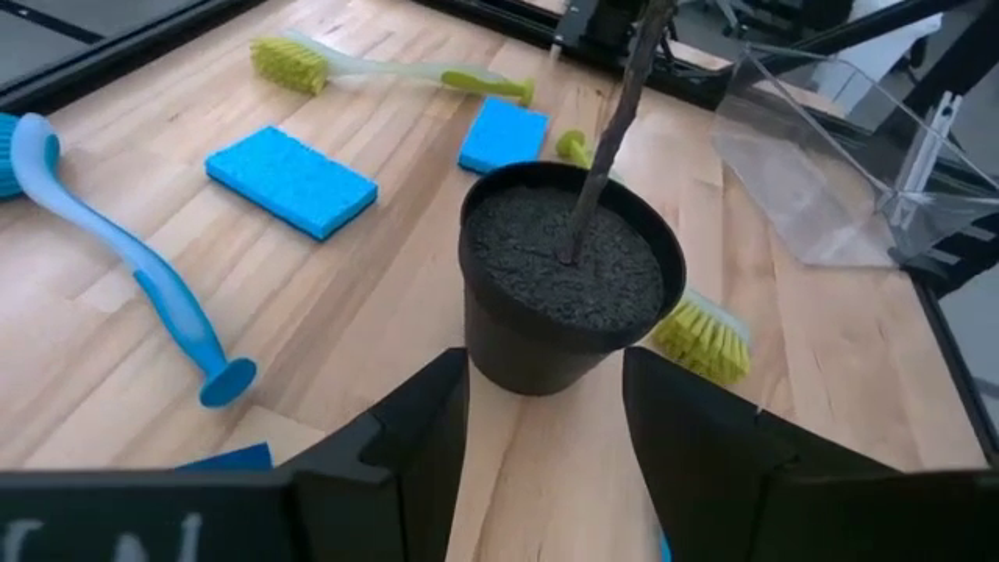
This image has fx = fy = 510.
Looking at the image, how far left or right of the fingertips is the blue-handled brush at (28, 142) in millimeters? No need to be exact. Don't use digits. left: three hundred two millimetres
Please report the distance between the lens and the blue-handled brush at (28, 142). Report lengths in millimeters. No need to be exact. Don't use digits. three hundred six millimetres
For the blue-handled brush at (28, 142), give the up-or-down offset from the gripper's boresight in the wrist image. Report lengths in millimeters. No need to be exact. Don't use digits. up: thirty-three millimetres
